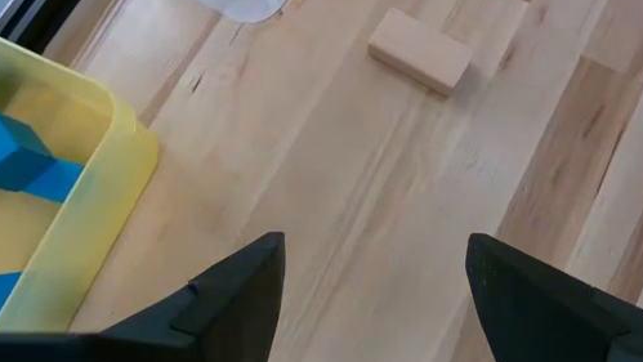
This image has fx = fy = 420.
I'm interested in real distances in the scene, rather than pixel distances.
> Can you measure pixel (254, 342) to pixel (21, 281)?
Estimated: 16.7 centimeters.
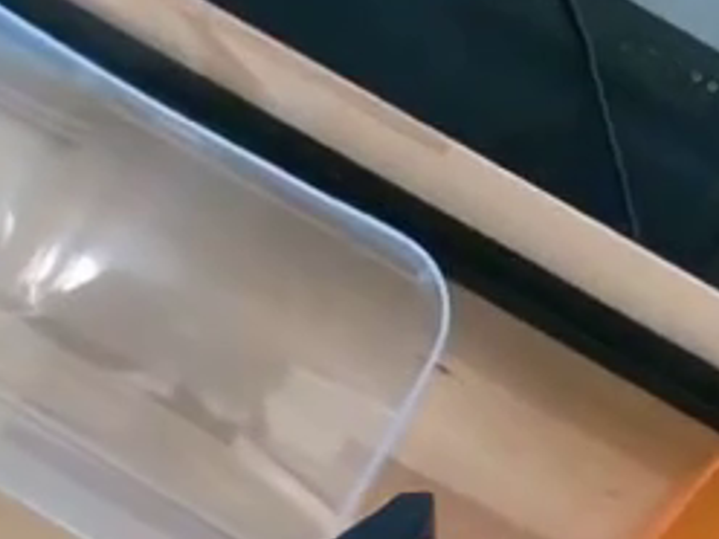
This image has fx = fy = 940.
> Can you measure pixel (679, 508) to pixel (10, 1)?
Estimated: 32.0 centimeters.
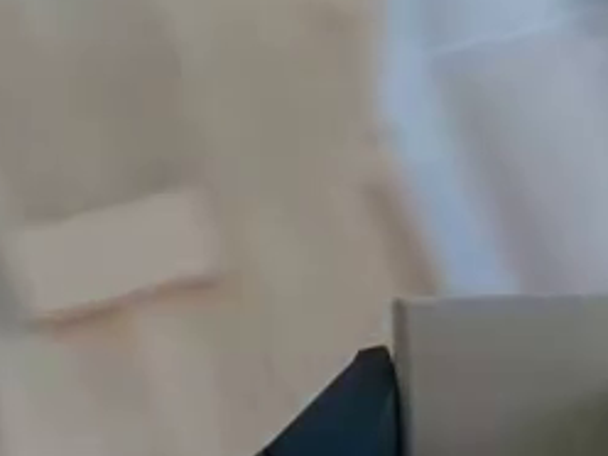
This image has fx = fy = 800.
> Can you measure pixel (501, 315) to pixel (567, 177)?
Estimated: 22.5 centimeters.
